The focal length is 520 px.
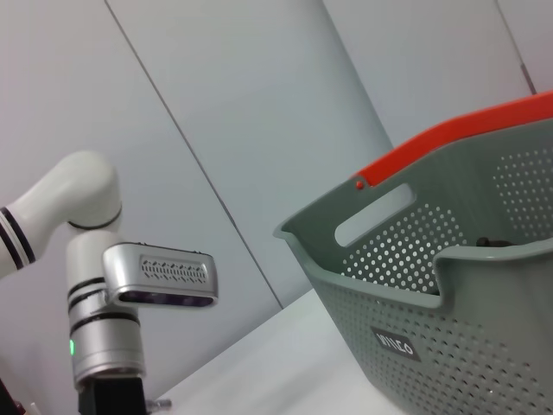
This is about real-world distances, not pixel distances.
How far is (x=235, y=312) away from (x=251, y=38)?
0.47m

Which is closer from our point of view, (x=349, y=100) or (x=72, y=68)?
(x=72, y=68)

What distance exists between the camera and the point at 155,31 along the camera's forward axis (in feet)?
2.75

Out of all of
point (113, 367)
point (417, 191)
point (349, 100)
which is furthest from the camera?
point (349, 100)

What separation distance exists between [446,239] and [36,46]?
645 mm

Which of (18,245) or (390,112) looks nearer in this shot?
(18,245)

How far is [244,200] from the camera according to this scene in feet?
2.93

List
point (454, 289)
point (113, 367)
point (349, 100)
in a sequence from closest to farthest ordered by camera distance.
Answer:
point (454, 289), point (113, 367), point (349, 100)

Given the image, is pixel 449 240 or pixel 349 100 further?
pixel 349 100

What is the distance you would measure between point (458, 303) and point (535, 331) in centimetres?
4.6

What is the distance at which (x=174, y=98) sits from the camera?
0.85 meters

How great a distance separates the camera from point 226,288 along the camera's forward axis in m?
0.89

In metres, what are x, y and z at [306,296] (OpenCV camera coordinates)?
(0.042, 0.149, 0.898)

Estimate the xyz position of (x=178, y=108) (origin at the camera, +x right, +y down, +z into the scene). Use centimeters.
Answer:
(-16.8, -16.4, 85.3)

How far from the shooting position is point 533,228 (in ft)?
1.89

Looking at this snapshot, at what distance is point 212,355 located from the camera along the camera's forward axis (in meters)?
0.88

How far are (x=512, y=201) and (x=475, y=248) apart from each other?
14.25 inches

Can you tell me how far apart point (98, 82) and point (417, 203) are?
51.8cm

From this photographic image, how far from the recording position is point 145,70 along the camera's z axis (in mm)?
837

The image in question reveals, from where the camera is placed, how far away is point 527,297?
0.25 m

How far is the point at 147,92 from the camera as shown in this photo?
2.745ft

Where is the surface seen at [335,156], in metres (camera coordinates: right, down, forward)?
(0.098, -0.095, 0.946)

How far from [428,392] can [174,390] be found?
0.52m
